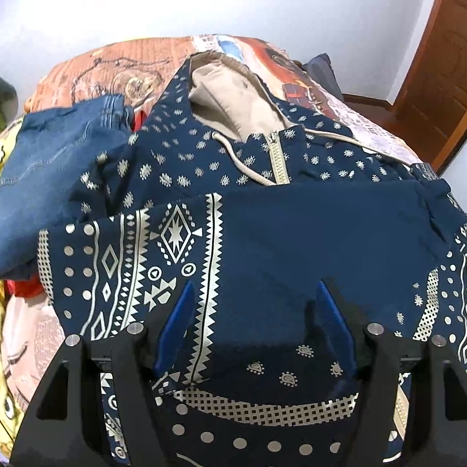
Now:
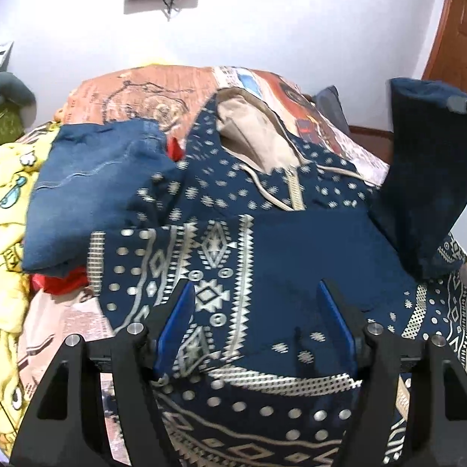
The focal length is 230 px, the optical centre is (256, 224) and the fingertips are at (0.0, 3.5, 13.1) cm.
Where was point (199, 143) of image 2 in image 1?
[165, 113]
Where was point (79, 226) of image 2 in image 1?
[31, 224]
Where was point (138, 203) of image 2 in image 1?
[81, 192]
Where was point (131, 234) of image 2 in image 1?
[75, 230]
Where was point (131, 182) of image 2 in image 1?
[78, 167]
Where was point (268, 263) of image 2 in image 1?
[241, 254]
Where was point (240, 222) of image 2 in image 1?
[207, 204]
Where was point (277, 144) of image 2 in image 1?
[256, 108]
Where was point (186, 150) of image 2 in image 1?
[146, 122]
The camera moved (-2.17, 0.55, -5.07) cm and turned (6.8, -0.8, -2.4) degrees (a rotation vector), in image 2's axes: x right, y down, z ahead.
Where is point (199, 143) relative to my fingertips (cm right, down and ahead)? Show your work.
In image 1: (165, 113)
Lens distortion: too large to triangulate
Depth by eye ≈ 32.0 cm
Right of the camera ≈ -8.4 cm
Down from the camera ≈ -12.1 cm
Offset = (right, down, depth) − fingertips = (-8.4, -12.1, 32.0) − (0.0, 3.5, 13.1) = (-8.4, -15.6, 18.9) cm
If I closed now, would that point be between the fingertips? no
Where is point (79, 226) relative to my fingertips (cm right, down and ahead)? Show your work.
In image 1: (31, 224)
Lens distortion: too large to triangulate
Depth by eye ≈ 18.6 cm
Right of the camera ≈ -18.3 cm
Down from the camera ≈ 0.1 cm
Offset = (right, down, depth) − fingertips = (-18.3, 0.1, 18.6) − (0.0, 3.5, 13.1) = (-18.3, -3.4, 5.5) cm
If I closed now, would that point be between the fingertips? no
